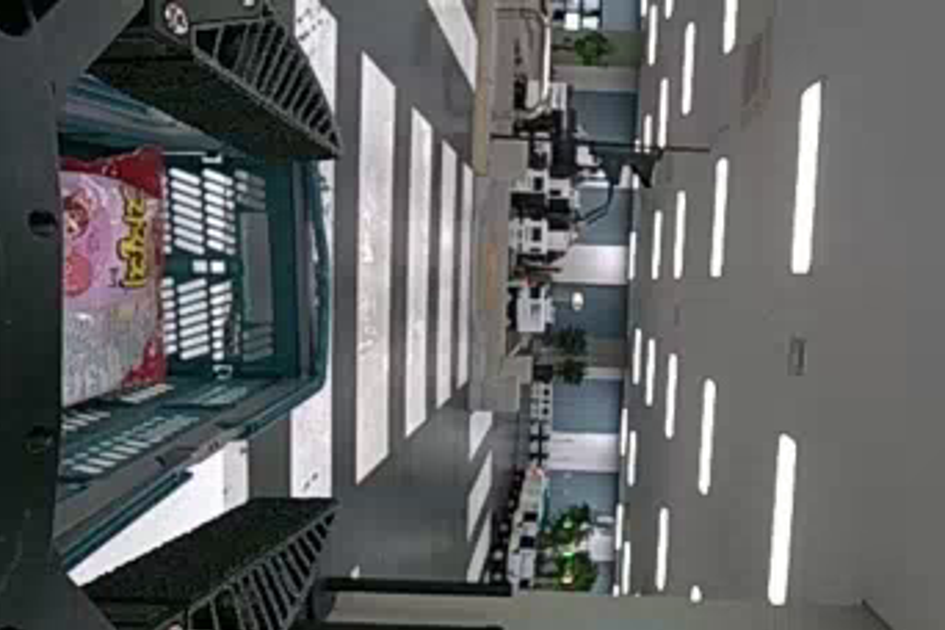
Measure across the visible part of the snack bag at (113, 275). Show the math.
Real span ~ 16.3 cm
Edges: (113, 158), (113, 390)
Apparent span = 390 - 158 = 232 px
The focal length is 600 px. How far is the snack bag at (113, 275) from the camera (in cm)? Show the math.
Depth = focal length * real span / apparent span = 600 * 16.3 / 232 = 42.2 cm
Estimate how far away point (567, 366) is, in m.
13.87
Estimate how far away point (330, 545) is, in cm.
286.2
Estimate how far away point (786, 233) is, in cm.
449.9
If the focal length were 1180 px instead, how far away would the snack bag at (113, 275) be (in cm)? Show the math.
Depth = focal length * real span / apparent span = 1180 * 16.3 / 232 = 82.9 cm
